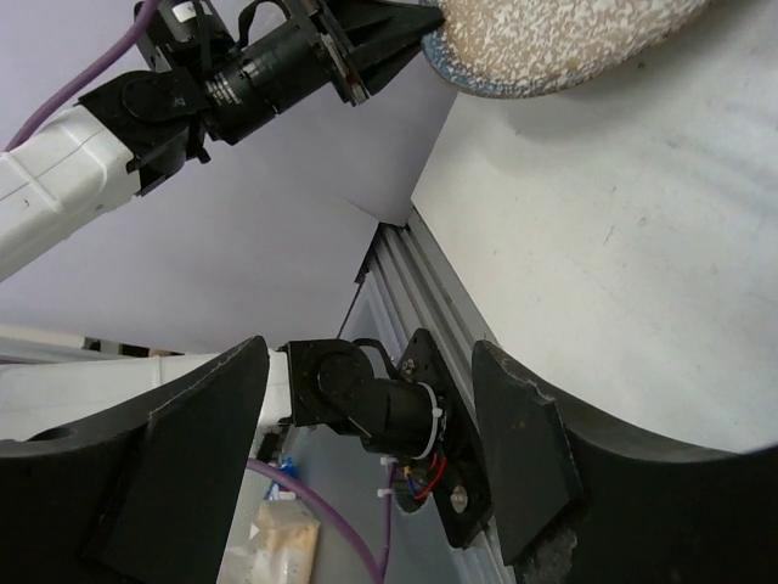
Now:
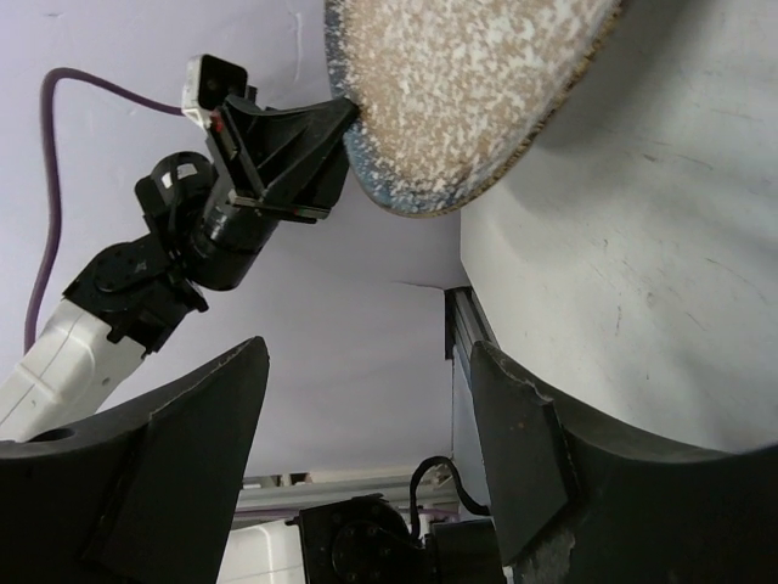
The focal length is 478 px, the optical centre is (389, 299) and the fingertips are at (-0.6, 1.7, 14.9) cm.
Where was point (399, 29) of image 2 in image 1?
out of view
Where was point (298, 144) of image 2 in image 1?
[384, 26]
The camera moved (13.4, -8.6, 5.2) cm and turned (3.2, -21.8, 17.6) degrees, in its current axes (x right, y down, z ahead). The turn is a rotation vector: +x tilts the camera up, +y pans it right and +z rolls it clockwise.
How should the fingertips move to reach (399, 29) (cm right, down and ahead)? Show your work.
Same point in image 1: out of view, so can't triangulate
Depth ~ 24.5 cm
Right of the camera ~ 0.5 cm
Down from the camera ~ -14.0 cm
From the fingertips = (right, down, depth) - fingertips = (0.5, -14.0, 24.5) - (-0.6, 1.7, 14.9) = (1.1, -15.7, 9.6) cm
Between the fingers? no
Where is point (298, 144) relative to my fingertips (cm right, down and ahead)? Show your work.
Same point in image 1: (384, 26)
Lens distortion: small
With the camera's turn undone = (384, 26) rotated by (-3.2, 21.8, -17.6) degrees = (486, 37)
Shift in x = 486 - 298 = 188 px
Pixels from centre = 486 - 389 = 97 px
Depth = (focal length * move right - pixels from centre * move ahead) / shift = (478 * 13.4 - 97 * 5.2) / 188 = (6405.2 - 504.4) / 188 = 5900.8 / 188 = 31.4 cm
Right of the camera = (x - centre x) * depth / focal length = (298 - 389) * 31.4 / 478 = -6.0 cm
Down from the camera = (y - centre y) * depth / focal length = (144 - 299) * 31.4 / 478 = -10.2 cm
From the fingertips = (right, down, depth) - fingertips = (-6.0, -10.2, 31.4) - (-0.6, 1.7, 14.9) = (-5.4, -11.9, 16.5) cm
Between the fingers? no
